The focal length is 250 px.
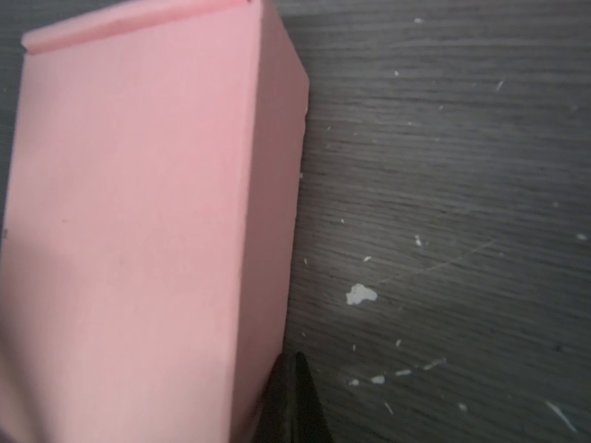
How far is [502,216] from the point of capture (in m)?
0.08

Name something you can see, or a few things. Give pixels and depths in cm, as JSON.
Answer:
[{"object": "box", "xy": [125, 230], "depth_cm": 8.2}]

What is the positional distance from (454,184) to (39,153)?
15.7 cm

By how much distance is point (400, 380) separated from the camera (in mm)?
87

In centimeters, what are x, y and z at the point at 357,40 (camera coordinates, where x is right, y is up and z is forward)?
(2.4, 6.8, 9.9)

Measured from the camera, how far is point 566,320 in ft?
0.25

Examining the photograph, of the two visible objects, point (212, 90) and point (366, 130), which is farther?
point (366, 130)

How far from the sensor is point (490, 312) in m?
0.08

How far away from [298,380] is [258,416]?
0.02m

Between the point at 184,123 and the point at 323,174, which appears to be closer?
the point at 184,123

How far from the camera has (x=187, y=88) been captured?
7.6cm

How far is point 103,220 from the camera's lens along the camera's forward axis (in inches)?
3.35

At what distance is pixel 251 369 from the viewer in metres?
0.07

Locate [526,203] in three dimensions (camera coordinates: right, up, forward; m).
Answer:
(0.074, 0.005, 0.081)

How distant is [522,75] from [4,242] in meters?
0.20

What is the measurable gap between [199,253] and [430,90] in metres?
0.10

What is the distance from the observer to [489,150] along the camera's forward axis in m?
0.09
